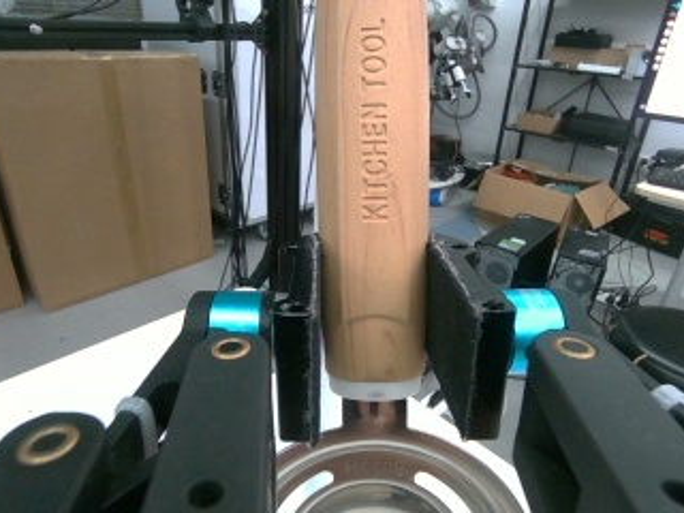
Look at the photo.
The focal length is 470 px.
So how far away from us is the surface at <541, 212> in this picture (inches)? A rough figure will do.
96in

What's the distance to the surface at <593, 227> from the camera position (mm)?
2283mm

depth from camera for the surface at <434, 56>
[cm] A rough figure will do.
296cm

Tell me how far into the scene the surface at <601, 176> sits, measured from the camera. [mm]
2804mm

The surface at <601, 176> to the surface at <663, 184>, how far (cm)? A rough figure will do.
164cm

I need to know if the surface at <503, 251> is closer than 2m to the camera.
Yes

